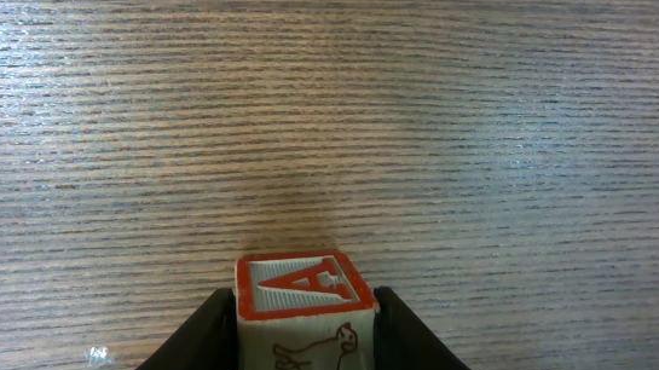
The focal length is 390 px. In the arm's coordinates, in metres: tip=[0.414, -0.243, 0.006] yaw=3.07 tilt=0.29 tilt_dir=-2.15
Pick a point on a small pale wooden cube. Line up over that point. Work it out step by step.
Small pale wooden cube: at (306, 300)
Where the gripper would land: (302, 308)
Offset right in the image: about -0.001 m
Offset up in the image: about 0.010 m
Image right, in the arm's axes = (cos(yaw), sin(yaw)) = (cos(3.07), sin(3.07)) = (-0.997, 0.072)
Image up, in the arm's axes = (-sin(yaw), cos(yaw)) = (-0.072, -0.997)
Move = offset right * image right + offset up * image up = -0.001 * (-0.997, 0.072) + 0.010 * (-0.072, -0.997) = (0.000, -0.010) m
Target = tip + move = (0.414, -0.243) + (0.000, -0.010) = (0.414, -0.253) m
Distance to move = sqrt(0.000^2 + (-0.010)^2) = 0.010 m
Already lined up (within 0.02 m)? 0.010 < 0.02, so yes
